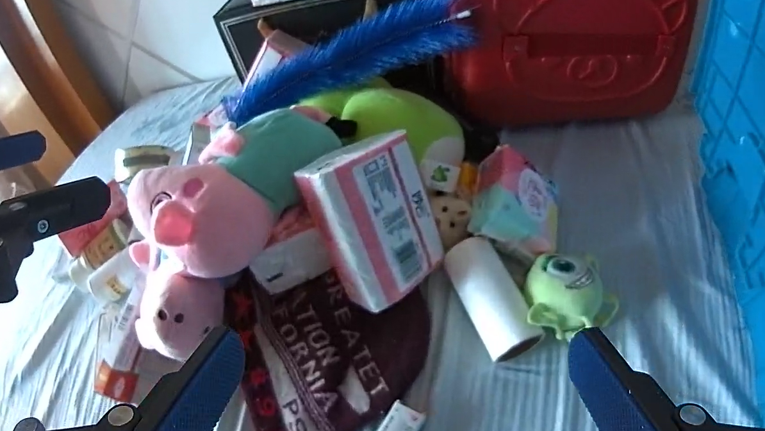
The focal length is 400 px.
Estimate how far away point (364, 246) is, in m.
0.257
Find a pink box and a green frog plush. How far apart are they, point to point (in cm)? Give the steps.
Pink box: pixel (366, 201), depth ≈ 25.6 cm
Green frog plush: pixel (566, 296), depth ≈ 25.2 cm
Gap in the image plane ≈ 14.9 cm
Depth gap = 25.6 - 25.2 = 0.4 cm
Total distance = √(gap in the image plane² + depth gap²) = √(14.9² + 0.4²) = 14.9 cm
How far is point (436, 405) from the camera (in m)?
0.261
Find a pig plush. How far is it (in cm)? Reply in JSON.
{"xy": [213, 212], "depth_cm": 24.1}
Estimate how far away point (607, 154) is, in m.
0.379
